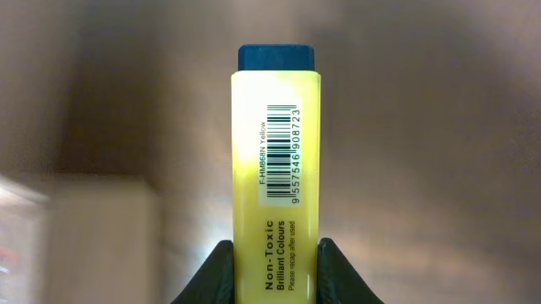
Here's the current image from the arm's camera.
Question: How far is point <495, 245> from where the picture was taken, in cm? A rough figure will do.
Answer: About 17 centimetres.

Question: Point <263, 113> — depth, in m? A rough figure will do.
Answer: About 0.08 metres.

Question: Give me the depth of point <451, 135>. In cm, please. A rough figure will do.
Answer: About 18 centimetres.

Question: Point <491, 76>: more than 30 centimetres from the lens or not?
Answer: No.

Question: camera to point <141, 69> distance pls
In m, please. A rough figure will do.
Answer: About 0.18 metres.

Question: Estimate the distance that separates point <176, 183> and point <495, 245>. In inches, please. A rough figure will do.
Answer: About 8 inches.

